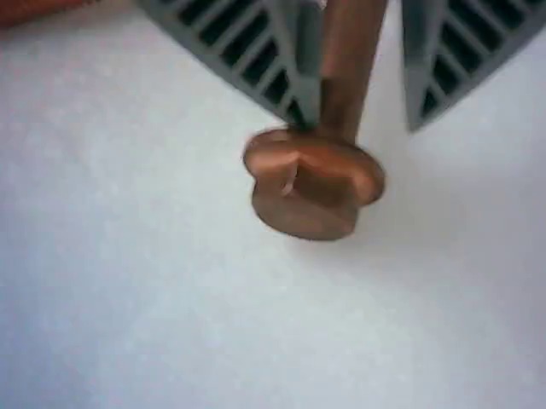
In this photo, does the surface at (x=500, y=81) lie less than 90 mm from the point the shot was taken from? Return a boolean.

False

